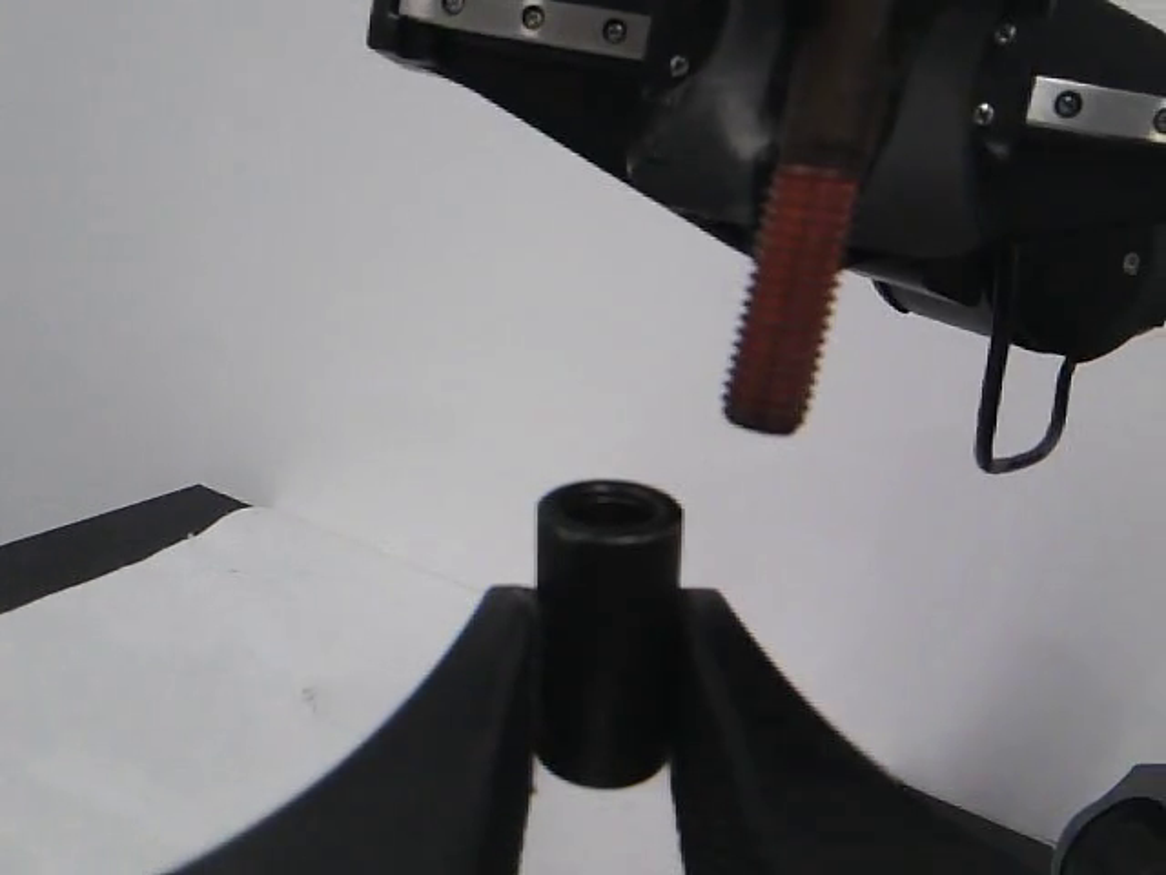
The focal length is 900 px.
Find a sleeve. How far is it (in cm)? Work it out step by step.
Pixel: (611, 629)
Edge pixels: (610, 480), (610, 788)
Size in pixels = 788 - 480 = 308 px
True size ≈ 3.6 cm
Distance = focal length · true size / size in pixels = 900 · 3.6 / 308 = 10.5 cm
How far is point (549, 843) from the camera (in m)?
0.508
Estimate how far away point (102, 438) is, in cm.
85.3
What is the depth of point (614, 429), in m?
0.705
